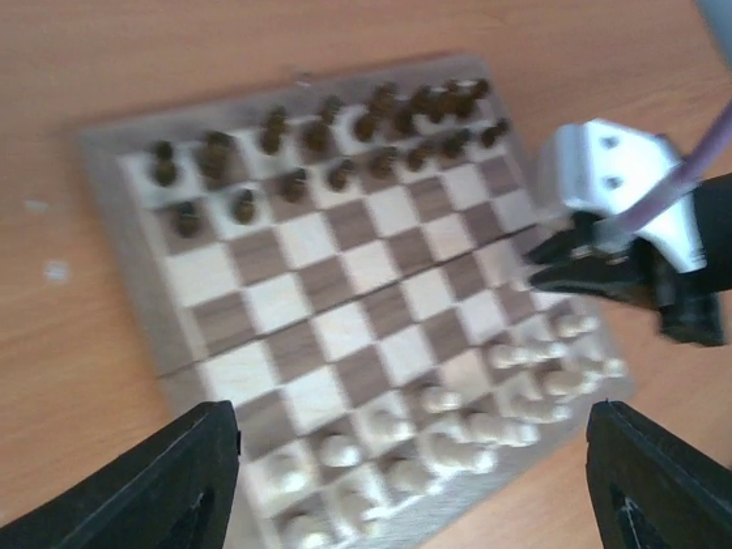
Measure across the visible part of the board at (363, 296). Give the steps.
Actual size ≈ 28.7 cm
Edges: (283, 87), (449, 521)
Apparent size = √((449 - 283)² + (521 - 87)²) = 465 px
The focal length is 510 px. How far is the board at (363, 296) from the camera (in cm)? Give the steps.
Depth = focal length × actual size / apparent size = 510 × 28.7 / 465 = 31.5 cm
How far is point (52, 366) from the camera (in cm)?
26.4
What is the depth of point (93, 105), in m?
0.305
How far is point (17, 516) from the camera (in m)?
0.243
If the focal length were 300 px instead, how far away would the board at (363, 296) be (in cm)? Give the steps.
Depth = focal length × actual size / apparent size = 300 × 28.7 / 465 = 18.5 cm
